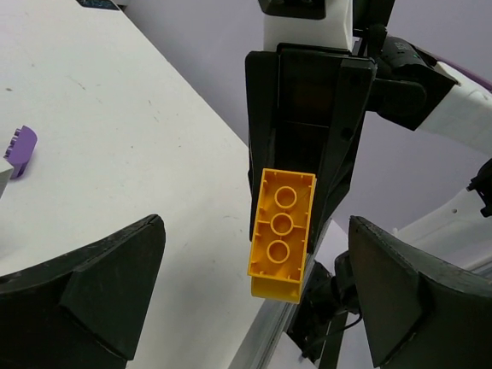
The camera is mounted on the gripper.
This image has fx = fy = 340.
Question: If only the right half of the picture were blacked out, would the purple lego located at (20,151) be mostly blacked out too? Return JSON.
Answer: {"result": "no"}

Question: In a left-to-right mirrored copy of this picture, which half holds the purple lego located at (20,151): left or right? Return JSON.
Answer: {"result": "right"}

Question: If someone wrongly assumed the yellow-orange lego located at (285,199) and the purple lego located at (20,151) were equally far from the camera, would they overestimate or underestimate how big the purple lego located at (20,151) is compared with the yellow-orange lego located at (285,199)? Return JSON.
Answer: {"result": "underestimate"}

